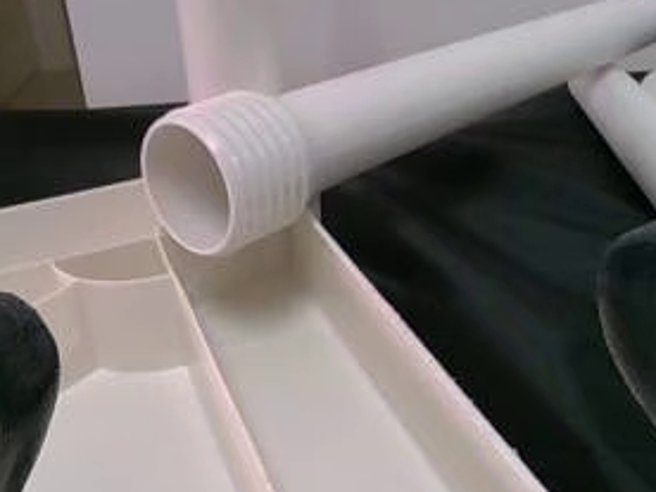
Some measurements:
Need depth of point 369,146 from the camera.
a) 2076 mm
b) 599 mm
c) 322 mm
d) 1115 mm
c) 322 mm
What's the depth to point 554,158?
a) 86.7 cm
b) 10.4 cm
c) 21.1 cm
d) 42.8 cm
d) 42.8 cm
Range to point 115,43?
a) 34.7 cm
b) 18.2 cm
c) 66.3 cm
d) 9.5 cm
c) 66.3 cm
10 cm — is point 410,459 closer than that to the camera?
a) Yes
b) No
b) No
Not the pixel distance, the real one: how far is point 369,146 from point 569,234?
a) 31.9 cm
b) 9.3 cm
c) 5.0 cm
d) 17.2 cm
b) 9.3 cm
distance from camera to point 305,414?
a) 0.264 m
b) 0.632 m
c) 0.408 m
a) 0.264 m
